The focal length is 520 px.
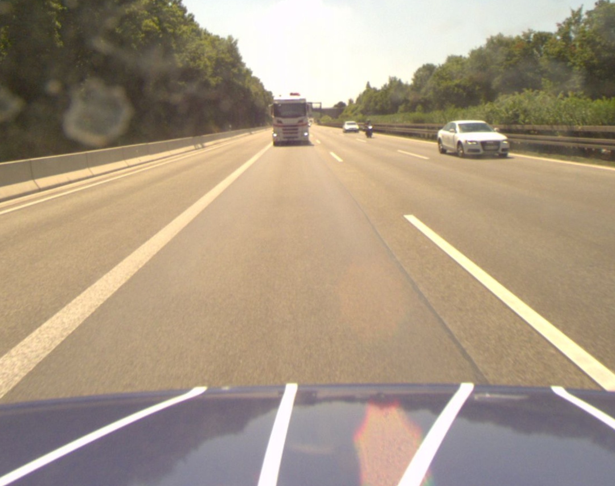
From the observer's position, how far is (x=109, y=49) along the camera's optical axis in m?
26.7

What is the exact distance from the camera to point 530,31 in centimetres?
7255

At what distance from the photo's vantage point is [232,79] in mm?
70676

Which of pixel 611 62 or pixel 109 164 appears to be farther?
pixel 611 62

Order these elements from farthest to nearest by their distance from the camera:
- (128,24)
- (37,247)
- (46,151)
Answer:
(128,24)
(46,151)
(37,247)

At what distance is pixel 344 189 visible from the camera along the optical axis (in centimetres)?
1273

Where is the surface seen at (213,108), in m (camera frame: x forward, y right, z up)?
(65.48, -12.52, 17.53)

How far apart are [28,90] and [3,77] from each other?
1107 millimetres

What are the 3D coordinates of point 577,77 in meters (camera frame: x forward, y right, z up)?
(53.32, 28.58, 17.54)

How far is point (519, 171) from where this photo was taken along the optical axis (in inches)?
625

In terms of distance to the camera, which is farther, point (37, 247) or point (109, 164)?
point (109, 164)

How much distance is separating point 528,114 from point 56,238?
19.2 m

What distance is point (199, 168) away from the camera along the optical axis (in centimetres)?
1936

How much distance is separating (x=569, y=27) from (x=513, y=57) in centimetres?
1440

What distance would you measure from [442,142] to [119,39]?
1658 cm

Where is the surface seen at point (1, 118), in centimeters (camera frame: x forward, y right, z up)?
(1964, -1218, 490)

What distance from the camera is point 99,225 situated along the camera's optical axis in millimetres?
9011

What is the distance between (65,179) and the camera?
14470 millimetres

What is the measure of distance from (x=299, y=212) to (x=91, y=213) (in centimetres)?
421

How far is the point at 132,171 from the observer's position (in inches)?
757

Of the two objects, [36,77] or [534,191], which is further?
[36,77]

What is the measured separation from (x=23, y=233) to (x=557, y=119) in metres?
18.1

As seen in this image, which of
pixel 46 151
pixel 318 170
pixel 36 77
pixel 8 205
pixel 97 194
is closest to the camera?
pixel 8 205
